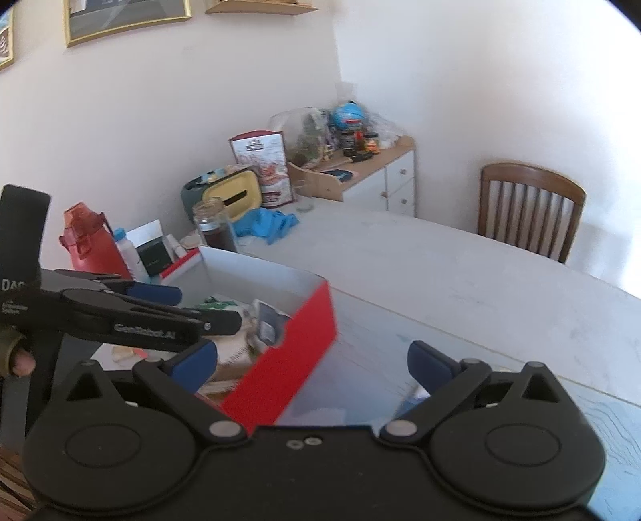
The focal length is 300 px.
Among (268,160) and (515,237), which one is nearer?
(268,160)

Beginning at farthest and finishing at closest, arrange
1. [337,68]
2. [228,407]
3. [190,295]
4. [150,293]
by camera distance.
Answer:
[337,68] → [190,295] → [228,407] → [150,293]

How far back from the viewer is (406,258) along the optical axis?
573 mm

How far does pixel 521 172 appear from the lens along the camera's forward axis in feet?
2.874

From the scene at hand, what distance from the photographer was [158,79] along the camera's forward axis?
631mm

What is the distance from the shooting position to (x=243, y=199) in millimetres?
786

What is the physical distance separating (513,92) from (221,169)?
1064 mm

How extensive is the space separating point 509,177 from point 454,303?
0.796 meters

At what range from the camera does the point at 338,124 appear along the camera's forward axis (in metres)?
1.176

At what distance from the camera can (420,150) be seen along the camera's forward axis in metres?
1.186

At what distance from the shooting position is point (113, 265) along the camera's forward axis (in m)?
0.458

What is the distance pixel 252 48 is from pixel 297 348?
1013 mm

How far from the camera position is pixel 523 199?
94.5 cm

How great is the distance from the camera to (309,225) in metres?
0.746

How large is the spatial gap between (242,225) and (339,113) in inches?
30.38

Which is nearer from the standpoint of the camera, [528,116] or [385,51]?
[528,116]

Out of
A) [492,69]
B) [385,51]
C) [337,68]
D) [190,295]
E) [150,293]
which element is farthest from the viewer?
[337,68]

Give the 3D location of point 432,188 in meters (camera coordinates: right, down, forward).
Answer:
(0.533, -0.389, 1.249)

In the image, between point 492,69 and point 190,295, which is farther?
point 492,69

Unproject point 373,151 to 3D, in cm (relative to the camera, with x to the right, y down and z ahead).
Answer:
(22.1, -47.0, 106.3)

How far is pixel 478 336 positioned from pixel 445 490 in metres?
0.421

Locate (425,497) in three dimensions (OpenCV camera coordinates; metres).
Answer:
(0.019, 0.038, 0.038)

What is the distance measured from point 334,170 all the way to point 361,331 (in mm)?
693
